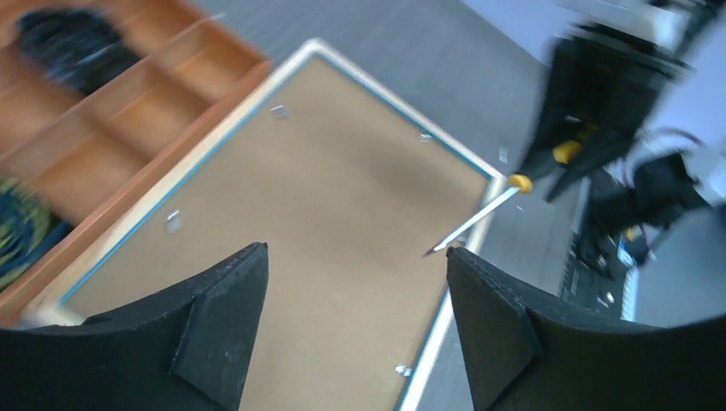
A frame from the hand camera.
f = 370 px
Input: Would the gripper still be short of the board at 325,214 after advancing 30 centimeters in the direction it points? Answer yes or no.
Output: No
